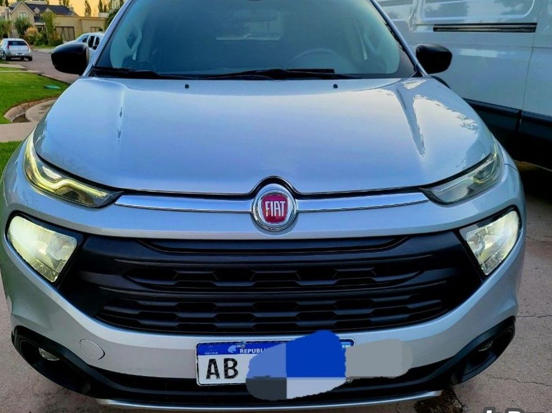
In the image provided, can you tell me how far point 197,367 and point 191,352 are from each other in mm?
49

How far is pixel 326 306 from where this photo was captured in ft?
4.62

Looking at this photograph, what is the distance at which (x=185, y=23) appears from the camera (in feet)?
8.30

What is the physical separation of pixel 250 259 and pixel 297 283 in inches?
5.5

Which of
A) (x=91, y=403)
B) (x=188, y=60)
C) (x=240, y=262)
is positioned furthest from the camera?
(x=188, y=60)

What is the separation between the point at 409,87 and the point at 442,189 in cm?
80

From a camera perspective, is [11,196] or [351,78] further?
[351,78]

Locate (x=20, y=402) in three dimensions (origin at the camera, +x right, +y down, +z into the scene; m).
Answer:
(-0.97, 0.74, 1.99)

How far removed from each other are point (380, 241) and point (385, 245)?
2 centimetres

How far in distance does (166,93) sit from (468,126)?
43.7 inches

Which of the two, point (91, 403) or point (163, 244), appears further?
point (91, 403)

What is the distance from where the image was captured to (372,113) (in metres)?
1.83

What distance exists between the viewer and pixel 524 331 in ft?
8.13

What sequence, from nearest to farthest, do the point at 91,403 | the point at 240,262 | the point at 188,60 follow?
1. the point at 240,262
2. the point at 91,403
3. the point at 188,60

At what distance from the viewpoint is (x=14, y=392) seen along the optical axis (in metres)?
2.05

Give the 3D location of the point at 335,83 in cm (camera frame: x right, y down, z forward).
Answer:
(25, -51, 219)

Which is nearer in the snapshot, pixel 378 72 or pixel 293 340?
pixel 293 340

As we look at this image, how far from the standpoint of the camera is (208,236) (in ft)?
4.42

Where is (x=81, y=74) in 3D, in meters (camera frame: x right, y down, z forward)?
(-0.94, -0.63, 2.50)

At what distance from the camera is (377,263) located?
139 centimetres

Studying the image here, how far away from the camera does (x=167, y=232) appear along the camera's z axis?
1.35 meters

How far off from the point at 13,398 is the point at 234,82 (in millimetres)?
1504

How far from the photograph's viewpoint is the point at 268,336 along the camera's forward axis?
1.40 m
